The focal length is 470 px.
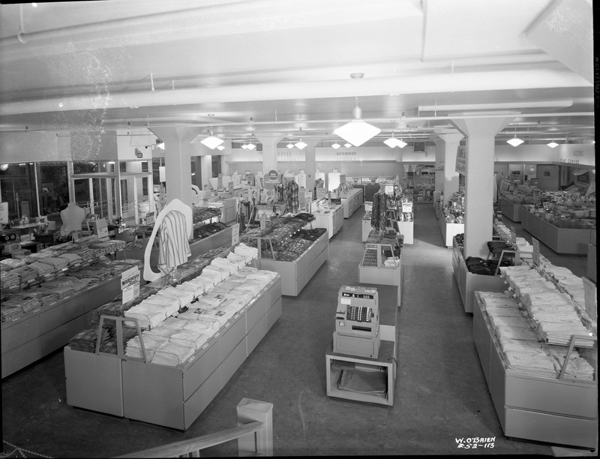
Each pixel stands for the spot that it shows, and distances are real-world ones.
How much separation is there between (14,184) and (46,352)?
425 cm

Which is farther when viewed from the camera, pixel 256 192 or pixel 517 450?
pixel 256 192

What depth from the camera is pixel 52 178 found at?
4129 millimetres

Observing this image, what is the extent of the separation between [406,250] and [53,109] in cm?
1182

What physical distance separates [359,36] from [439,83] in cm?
111

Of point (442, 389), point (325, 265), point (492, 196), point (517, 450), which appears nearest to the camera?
point (517, 450)

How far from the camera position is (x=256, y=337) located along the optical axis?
7191 mm

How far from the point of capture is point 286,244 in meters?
11.0

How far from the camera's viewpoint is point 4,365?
6152 mm

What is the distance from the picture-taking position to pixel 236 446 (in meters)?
4.31

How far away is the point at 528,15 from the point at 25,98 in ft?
14.7

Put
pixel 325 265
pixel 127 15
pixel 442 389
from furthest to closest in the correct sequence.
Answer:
pixel 325 265, pixel 442 389, pixel 127 15

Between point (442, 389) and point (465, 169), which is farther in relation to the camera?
point (465, 169)

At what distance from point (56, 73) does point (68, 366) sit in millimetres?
3261

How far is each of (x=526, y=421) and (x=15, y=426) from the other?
547 centimetres

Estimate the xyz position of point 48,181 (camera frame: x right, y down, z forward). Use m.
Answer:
(-2.16, -0.41, 4.04)

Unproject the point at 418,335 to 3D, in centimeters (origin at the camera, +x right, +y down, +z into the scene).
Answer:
(198, 177, 782)

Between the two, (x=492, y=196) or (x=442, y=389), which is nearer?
(x=442, y=389)

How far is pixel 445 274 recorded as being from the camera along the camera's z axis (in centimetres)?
1176

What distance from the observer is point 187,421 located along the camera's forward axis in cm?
508

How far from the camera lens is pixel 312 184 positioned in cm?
2378

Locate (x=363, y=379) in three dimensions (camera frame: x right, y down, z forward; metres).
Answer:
(0.80, 1.89, 5.92)

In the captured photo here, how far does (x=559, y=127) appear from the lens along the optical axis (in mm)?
15180
